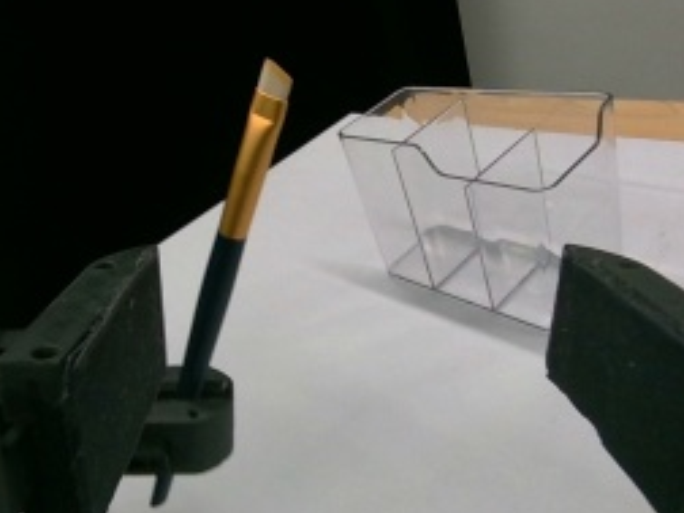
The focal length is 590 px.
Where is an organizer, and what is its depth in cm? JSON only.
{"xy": [489, 194], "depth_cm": 26.5}
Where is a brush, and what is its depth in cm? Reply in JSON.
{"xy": [240, 207], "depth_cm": 13.6}
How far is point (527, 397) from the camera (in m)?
0.265
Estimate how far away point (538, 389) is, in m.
0.267
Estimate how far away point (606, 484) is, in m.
0.221
